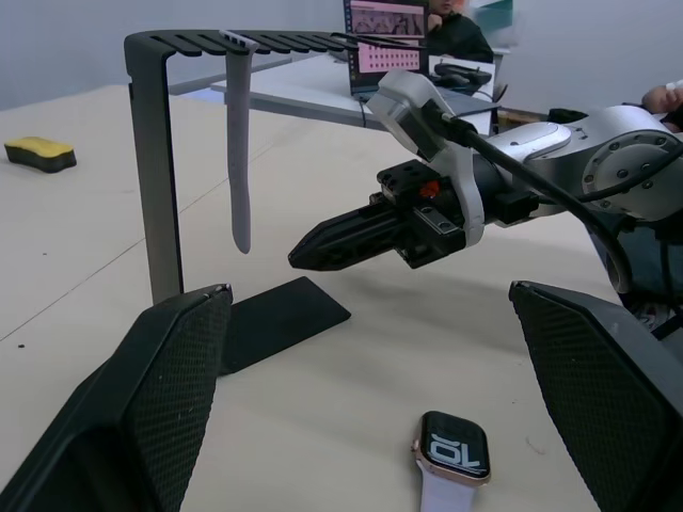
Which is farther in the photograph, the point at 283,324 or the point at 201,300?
the point at 283,324

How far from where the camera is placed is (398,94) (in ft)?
0.751

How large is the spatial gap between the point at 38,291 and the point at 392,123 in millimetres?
274

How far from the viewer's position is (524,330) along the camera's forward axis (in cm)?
9.7

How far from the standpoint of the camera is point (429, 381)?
0.846 feet

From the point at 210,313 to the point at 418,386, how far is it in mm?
194

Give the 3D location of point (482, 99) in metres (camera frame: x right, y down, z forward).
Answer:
(0.400, -0.433, 1.147)

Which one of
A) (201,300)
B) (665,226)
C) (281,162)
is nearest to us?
(201,300)

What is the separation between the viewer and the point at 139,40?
0.154 metres

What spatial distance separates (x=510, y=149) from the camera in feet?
0.886

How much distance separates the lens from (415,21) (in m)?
1.069

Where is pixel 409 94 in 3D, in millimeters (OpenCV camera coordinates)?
(38, -88, 225)

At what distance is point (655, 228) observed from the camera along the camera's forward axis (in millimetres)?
292

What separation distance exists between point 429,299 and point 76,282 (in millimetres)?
269

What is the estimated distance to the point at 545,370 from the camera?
0.088m

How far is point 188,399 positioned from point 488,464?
16.8 cm

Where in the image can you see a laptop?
(385,21)

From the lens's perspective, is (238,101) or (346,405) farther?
(346,405)
